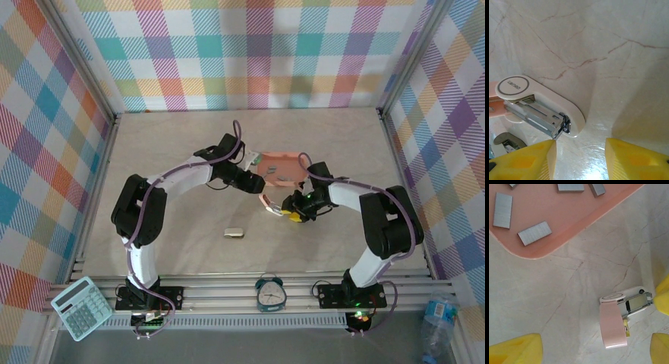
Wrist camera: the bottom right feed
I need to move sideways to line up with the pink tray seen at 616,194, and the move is 0.9 inches to the right.
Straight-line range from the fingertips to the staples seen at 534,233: 4.2 inches.
